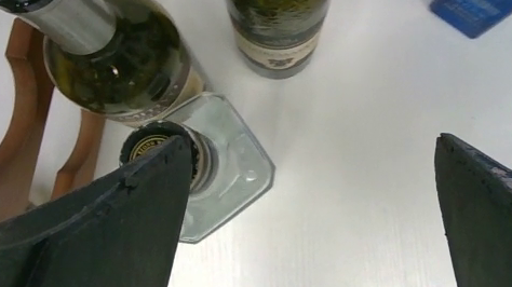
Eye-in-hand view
Query: For 'the gripper does not have the foil-necked bottle at [84, 31] on its ___ side' to be inaccurate in the camera view, which word goes in the blank, left or right?
Result: left
Query: Which direction of camera yaw, left or right, would bring the foil-necked bottle at [84, 31] closer to the middle of the image?
Result: left
